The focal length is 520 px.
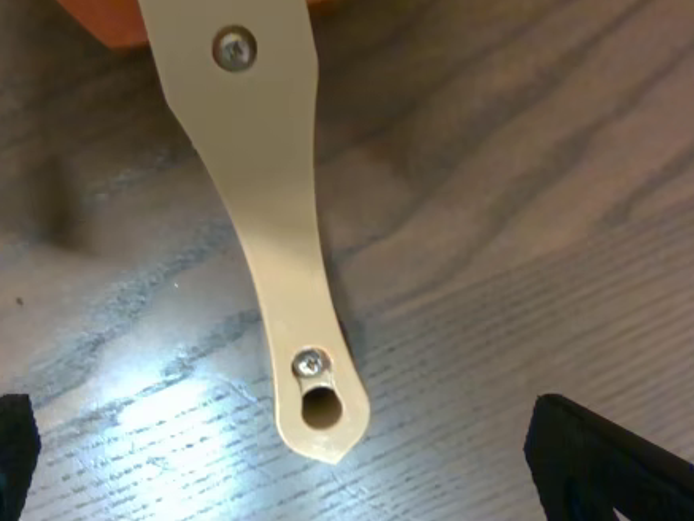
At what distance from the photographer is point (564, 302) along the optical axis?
157 mm

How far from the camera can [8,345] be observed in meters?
0.125

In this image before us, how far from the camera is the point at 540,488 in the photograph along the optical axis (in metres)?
0.099

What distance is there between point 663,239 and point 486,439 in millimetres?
77

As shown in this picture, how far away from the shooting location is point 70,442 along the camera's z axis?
13.5 cm

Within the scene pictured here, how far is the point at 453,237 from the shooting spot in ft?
0.474

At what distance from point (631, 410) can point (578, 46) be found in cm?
11.1

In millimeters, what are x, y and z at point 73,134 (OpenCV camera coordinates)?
(-66, -30, 116)

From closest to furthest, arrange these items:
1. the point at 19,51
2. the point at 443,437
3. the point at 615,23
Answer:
the point at 19,51
the point at 615,23
the point at 443,437

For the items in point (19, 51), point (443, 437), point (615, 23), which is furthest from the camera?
point (443, 437)

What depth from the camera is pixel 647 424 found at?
0.176 meters

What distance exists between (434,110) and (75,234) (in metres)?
0.096

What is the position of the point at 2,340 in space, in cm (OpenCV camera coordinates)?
(-9.0, 2.1, 12.4)

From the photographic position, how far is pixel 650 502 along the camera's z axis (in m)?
0.072

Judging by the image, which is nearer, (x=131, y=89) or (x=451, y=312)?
(x=131, y=89)

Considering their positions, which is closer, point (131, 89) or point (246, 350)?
point (131, 89)

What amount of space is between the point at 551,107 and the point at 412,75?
39 millimetres

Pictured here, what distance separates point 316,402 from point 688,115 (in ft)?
0.413

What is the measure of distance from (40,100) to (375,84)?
0.081 metres

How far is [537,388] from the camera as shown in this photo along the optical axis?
16.3 centimetres

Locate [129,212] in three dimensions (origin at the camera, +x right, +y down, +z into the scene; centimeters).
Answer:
(-5.5, -1.2, 12.3)

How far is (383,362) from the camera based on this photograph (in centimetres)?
15.0

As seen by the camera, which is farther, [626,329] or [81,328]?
[626,329]
